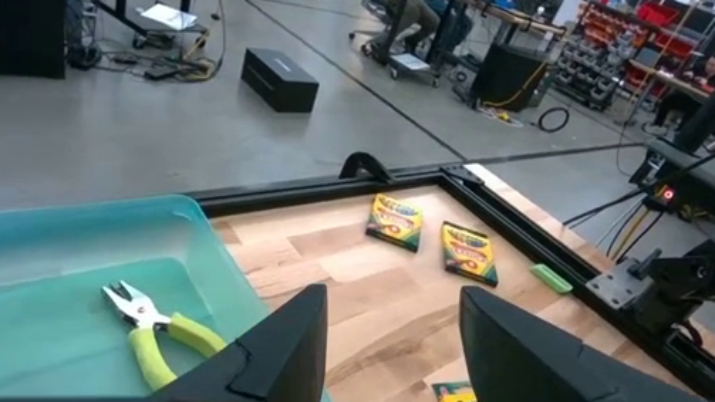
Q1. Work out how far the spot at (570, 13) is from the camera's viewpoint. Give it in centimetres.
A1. 540 cm

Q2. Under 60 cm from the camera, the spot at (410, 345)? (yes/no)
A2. yes

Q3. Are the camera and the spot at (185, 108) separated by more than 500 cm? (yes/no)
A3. no

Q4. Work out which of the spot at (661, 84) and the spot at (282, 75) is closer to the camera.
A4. the spot at (282, 75)

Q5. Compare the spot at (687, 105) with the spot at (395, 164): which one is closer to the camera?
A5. the spot at (395, 164)

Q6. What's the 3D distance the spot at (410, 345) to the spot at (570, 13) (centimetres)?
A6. 597 cm

